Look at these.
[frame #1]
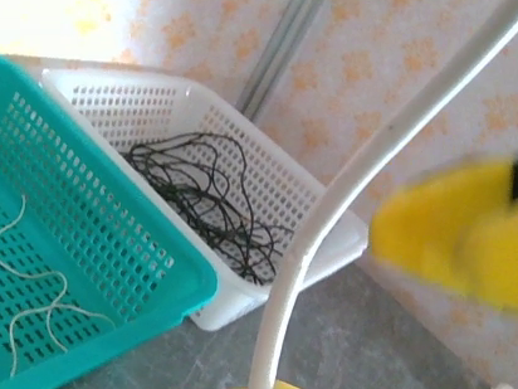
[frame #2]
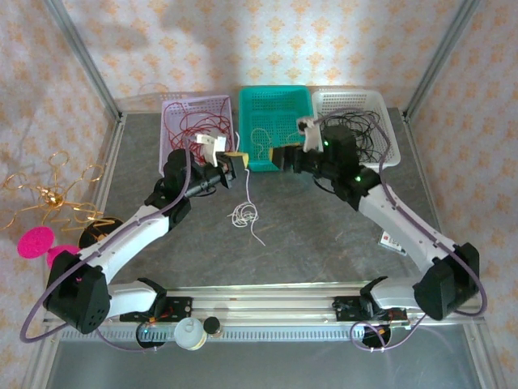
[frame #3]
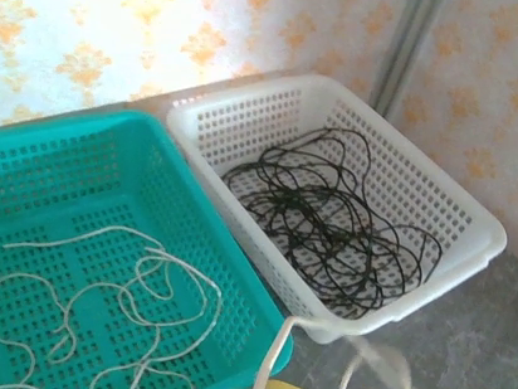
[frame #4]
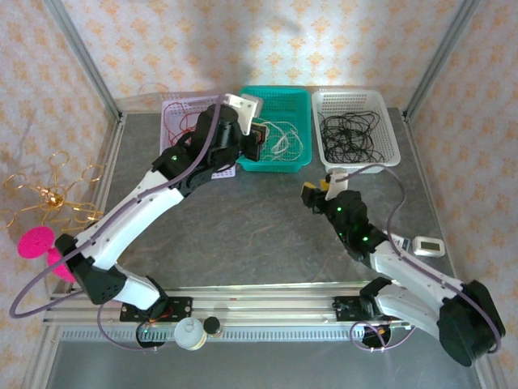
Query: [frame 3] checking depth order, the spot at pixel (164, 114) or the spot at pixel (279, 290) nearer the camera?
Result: The spot at pixel (279, 290)
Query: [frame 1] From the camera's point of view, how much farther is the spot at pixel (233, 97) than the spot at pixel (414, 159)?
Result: 12.0cm
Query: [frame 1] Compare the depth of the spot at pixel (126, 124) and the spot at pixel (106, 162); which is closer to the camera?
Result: The spot at pixel (106, 162)
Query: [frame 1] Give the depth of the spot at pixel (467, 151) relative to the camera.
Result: 69.1cm
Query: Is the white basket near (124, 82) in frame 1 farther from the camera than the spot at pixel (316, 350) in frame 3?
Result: Yes
